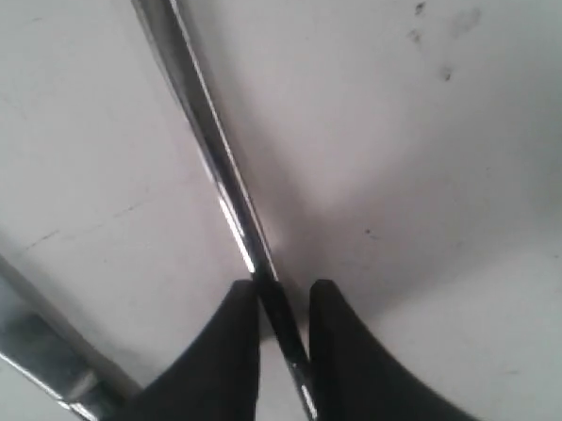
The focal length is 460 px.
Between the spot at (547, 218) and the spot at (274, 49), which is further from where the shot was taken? The spot at (547, 218).
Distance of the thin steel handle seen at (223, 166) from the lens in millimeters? About 111 millimetres.
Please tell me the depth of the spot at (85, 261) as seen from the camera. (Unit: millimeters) About 121 millimetres.
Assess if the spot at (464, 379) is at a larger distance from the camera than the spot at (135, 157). Yep.
